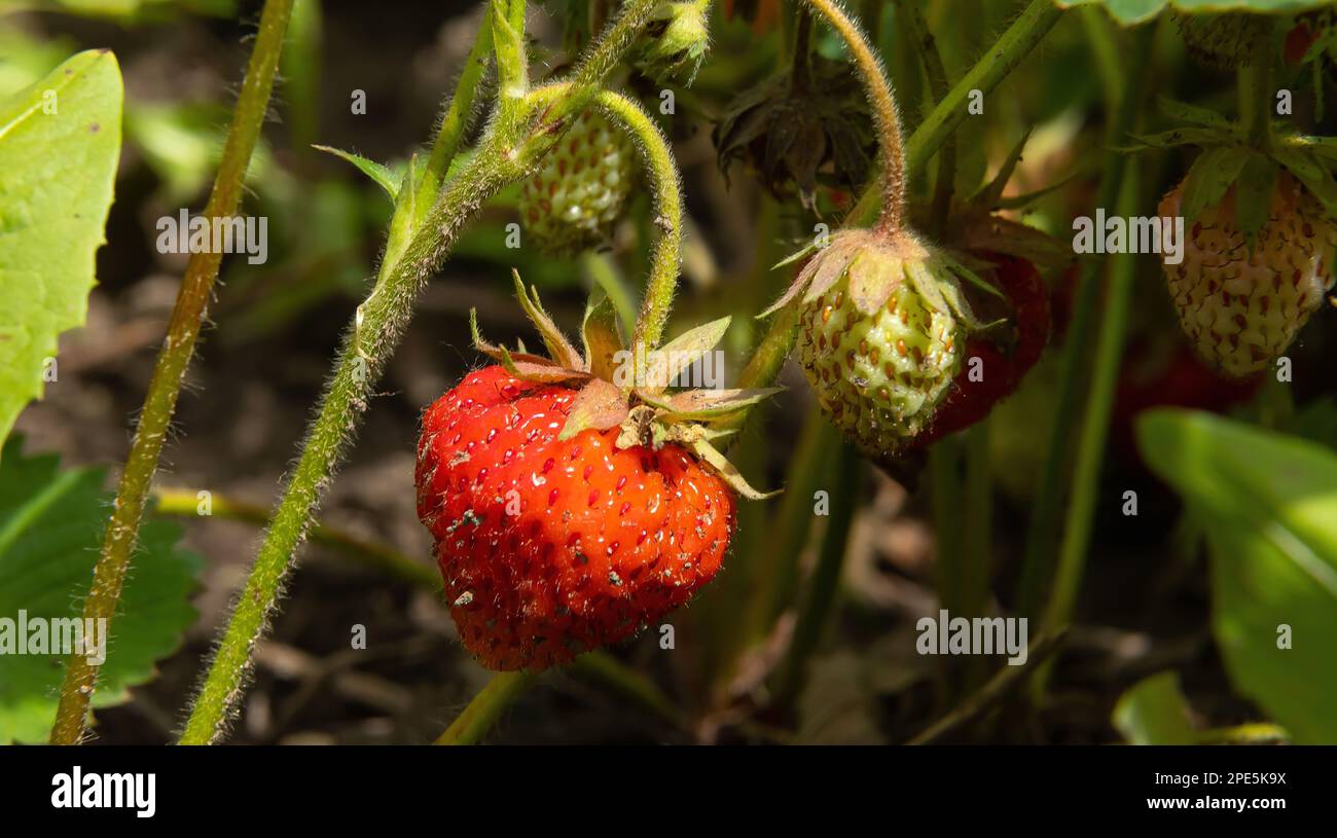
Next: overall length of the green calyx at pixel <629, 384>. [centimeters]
The longest side of the green calyx at pixel <629, 384> is approximately 3.1 centimetres.
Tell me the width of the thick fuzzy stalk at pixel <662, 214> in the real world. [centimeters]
The span of the thick fuzzy stalk at pixel <662, 214> from edge to edge is 0.2 centimetres.
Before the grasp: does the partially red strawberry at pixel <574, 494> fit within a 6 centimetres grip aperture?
yes
